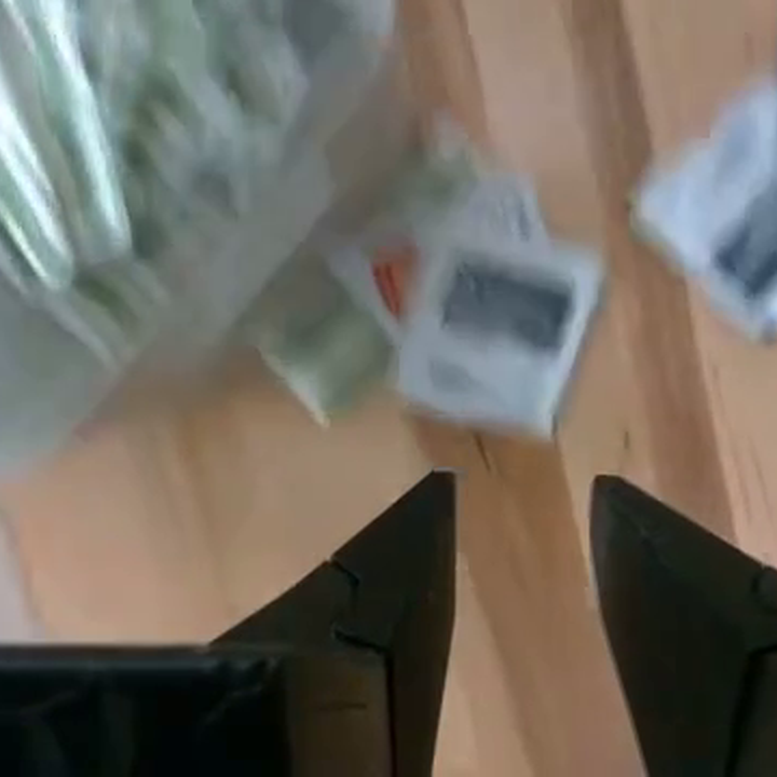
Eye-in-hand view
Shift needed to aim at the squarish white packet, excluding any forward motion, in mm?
left: 3 mm; up: 7 mm
